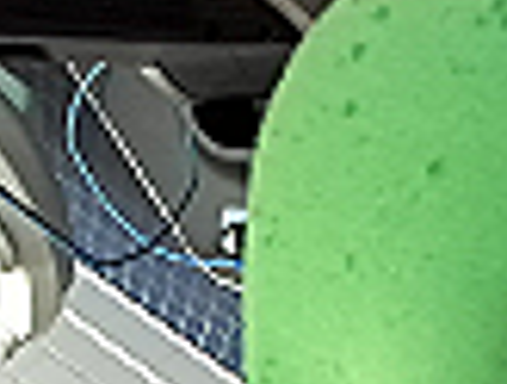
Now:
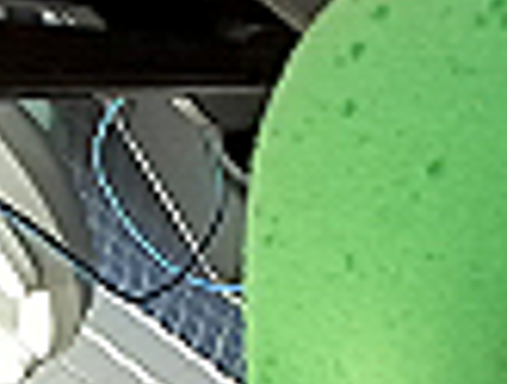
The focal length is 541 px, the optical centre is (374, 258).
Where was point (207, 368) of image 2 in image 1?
[188, 349]
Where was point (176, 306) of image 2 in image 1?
[159, 289]
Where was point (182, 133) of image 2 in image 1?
[152, 104]
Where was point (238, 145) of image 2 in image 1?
[208, 115]
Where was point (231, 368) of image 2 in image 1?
[216, 350]
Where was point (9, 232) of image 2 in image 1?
out of view
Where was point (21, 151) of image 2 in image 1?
out of view
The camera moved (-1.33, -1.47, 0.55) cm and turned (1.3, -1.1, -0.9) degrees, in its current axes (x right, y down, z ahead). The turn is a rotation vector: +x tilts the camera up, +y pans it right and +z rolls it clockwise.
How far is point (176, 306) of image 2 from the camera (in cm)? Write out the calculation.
Same point in image 1: (159, 289)
Lens distortion: small
With the camera's turn undone = (159, 289) rotated by (-1.3, 1.1, 0.9) degrees = (170, 298)
Parallax in y = 298 - 306 = -8 px, too small to triangulate
Depth ≈ 106.9 cm
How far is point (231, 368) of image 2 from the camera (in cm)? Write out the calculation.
Same point in image 1: (216, 350)
Lens distortion: small
With the camera's turn undone = (216, 350) rotated by (-1.3, 1.1, 0.9) degrees = (225, 360)
Parallax in y = 360 - 368 = -8 px, too small to triangulate
Depth ≈ 109.6 cm
